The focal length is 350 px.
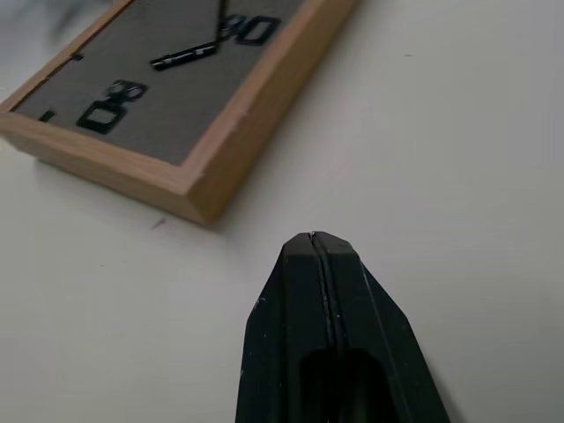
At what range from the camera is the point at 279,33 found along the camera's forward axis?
0.503 ft

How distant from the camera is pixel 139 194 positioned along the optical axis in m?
0.141

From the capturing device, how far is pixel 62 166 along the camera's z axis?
0.167 metres

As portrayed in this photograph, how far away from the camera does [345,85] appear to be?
16.2 cm

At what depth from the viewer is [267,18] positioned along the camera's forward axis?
0.164 metres

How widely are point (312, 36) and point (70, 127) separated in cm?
11.7

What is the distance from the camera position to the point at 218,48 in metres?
0.162

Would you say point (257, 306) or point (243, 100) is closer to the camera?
point (257, 306)

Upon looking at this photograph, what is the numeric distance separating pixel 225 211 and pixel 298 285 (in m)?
0.078

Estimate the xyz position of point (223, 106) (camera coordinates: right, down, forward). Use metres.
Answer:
(-0.021, -0.042, 0.137)

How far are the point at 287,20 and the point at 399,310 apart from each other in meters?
0.145

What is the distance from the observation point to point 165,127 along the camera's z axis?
0.139m

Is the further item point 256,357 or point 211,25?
point 211,25

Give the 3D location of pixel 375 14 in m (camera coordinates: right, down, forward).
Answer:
(0.053, -0.105, 0.184)

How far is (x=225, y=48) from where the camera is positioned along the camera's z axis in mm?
160

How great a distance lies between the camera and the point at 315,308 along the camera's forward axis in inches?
2.48

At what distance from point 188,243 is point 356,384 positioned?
9.1 cm

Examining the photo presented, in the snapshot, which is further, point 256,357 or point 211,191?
point 211,191

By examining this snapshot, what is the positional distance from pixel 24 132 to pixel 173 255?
9.5 cm

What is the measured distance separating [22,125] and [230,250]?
0.118m

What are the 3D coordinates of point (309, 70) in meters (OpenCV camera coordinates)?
(0.016, -0.068, 0.166)
